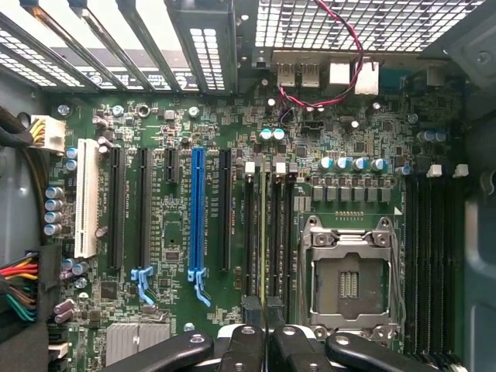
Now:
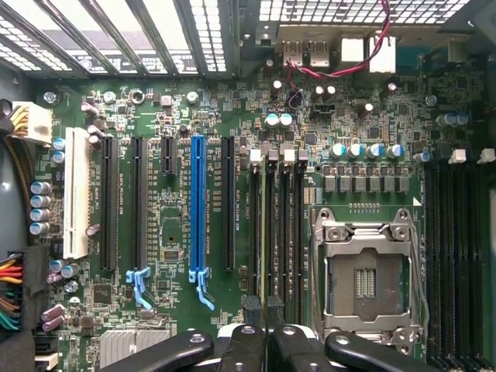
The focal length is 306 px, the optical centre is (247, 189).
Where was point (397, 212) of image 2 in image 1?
[380, 220]
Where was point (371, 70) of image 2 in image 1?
[356, 92]
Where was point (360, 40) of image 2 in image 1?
[347, 65]
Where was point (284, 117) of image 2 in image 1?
[277, 132]
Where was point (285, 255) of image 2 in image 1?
[276, 257]
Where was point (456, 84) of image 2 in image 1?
[436, 104]
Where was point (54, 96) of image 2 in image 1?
[67, 109]
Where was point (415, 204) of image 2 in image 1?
[396, 213]
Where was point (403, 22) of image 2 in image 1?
[385, 50]
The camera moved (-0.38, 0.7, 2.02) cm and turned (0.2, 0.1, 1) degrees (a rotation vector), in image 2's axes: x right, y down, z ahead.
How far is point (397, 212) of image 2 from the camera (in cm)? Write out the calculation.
Match in image 1: (380, 220)
Lens distortion: small
Without the rotation = (380, 220) rotated by (-0.2, -0.1, -1) degrees = (380, 219)
Shift in x = 380 − 397 = -17 px
Pixels from centre = 380 − 247 = 133 px
Depth = (focal length × move right − pixels from centre × move ahead) ÷ shift = (306 × (-0.38) − 133 × 2.02) ÷ (-17) = (-116.28 − 268.66) ÷ (-17) = -384.94 ÷ (-17) = 22.6 cm
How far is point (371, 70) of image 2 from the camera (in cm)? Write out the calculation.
Match in image 1: (356, 92)
Lens distortion: small
Without the rotation = (356, 92) rotated by (-0.2, -0.1, -1) degrees = (354, 91)
Shift in y = 91 − 70 = 21 px
Pixels from centre = 91 − 189 = -98 px
Depth = (focal length × move down − pixels from centre × move ahead) ÷ shift = (306 × 0.7 − (-98) × 2.02) ÷ 21 = (214.2 − (-197.96)) ÷ 21 = 412.16 ÷ 21 = 19.6 cm
